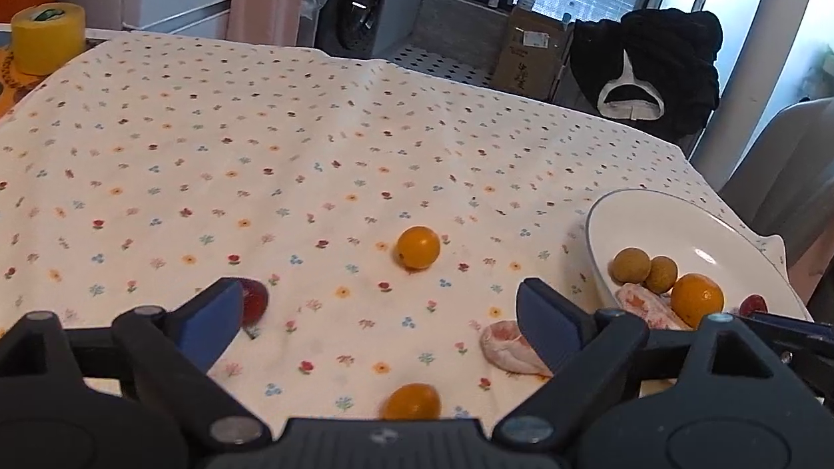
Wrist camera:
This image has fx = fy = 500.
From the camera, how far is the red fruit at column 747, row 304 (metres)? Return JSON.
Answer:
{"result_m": 0.288}
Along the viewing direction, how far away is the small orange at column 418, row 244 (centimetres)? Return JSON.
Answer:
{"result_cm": 28.6}
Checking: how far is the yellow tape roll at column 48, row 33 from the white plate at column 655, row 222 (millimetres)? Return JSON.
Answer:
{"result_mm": 556}
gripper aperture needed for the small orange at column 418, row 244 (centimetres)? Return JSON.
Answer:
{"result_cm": 2.5}
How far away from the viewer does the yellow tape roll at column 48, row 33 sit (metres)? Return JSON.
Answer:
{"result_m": 0.374}
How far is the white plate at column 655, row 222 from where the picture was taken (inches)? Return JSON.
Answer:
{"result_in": 13.8}
